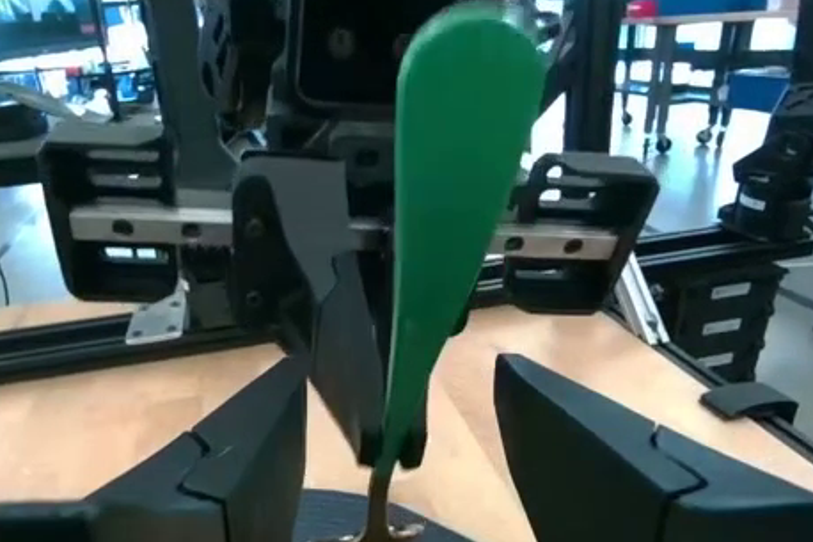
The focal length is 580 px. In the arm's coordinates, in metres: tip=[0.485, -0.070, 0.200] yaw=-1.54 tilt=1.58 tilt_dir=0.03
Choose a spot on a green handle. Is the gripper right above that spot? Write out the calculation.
Green handle: pixel (455, 180)
Spot straight below the gripper: (399, 418)
Error right in the picture ≈ 0.007 m
Error up in the picture ≈ -0.025 m (as if seen from straight overhead; perspective puts the point's pixel above the landing spot)
Picture right, in the arm's axes = (cos(yaw), sin(yaw)) = (cos(-1.54), sin(-1.54)) = (0.031, -1.000)
Picture up, in the arm's axes = (-sin(yaw), cos(yaw)) = (1.000, 0.031)
Move = error right × picture right + error up × picture up = 0.007 × (0.031, -1.000) + (-0.025) × (1.000, 0.031) = (-0.025, -0.008) m
New position = tip + move = (0.485, -0.070) + (-0.025, -0.008) = (0.460, -0.078) m
Length of the move = √((-0.025)² + (-0.008)²) = 0.026 m
Lined up (within 0.02 m)? 0.026 ≥ 0.02, so no
